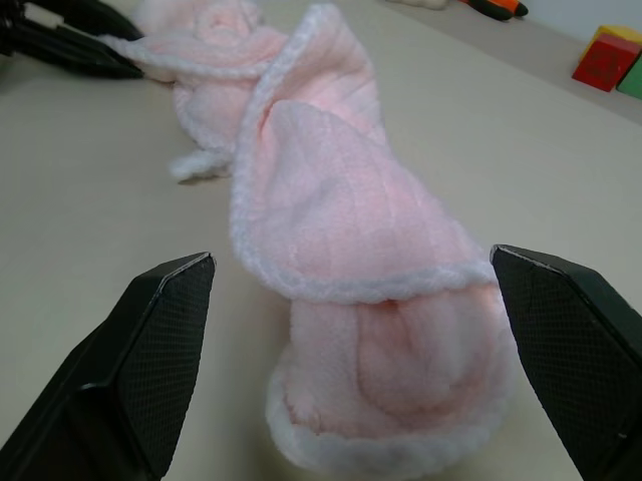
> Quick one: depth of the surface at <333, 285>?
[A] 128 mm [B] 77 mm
A
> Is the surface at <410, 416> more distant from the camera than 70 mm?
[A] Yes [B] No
A
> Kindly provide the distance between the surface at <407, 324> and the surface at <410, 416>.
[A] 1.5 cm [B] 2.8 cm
B
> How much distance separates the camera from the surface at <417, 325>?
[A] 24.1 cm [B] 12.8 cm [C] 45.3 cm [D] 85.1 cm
B
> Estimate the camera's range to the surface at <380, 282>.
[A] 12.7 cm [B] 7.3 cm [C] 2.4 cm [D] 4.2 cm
A
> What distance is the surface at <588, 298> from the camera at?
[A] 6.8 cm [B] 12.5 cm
A
